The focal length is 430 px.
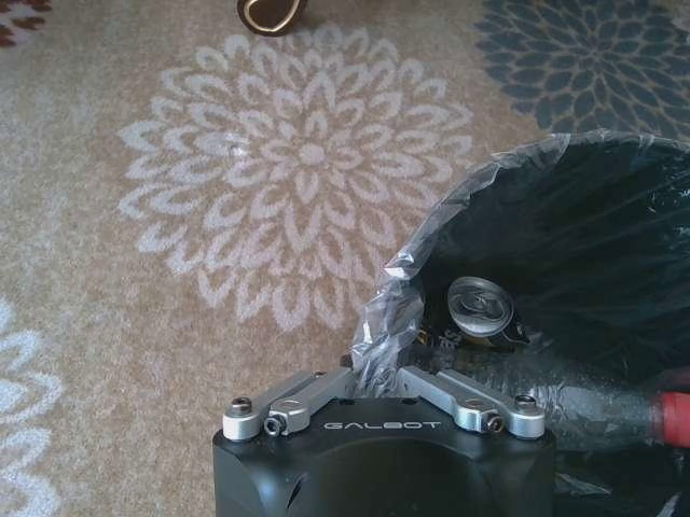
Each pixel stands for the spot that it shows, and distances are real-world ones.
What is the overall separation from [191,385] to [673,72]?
2.658ft

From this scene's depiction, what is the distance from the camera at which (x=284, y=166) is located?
1.697ft

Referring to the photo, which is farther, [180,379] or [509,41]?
[509,41]

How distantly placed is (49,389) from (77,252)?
14.2 cm

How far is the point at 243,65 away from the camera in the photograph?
563mm

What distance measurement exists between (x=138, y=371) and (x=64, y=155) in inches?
10.72

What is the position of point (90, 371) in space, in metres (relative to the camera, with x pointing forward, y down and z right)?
(0.415, 0.105, -0.252)

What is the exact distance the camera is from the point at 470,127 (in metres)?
0.571

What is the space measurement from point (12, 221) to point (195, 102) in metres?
0.246

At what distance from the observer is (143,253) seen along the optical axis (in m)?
0.461

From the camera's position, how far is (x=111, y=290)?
1.456 ft

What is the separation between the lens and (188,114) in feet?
1.730

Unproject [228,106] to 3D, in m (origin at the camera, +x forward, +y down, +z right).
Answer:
(0.538, -0.202, -0.151)

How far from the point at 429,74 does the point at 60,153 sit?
48.1 cm

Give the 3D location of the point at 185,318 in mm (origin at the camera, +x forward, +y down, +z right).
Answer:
(442, 56, -167)

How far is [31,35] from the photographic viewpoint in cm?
54.1

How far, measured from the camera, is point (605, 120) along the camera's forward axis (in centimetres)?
60.2

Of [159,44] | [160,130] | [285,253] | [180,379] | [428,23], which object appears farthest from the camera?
[428,23]

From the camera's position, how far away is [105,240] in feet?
1.513

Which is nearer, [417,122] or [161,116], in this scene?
[161,116]

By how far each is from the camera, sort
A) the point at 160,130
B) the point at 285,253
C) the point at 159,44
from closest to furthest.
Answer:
the point at 285,253 < the point at 160,130 < the point at 159,44

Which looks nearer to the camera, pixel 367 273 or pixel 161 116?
pixel 367 273

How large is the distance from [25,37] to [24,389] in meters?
0.444
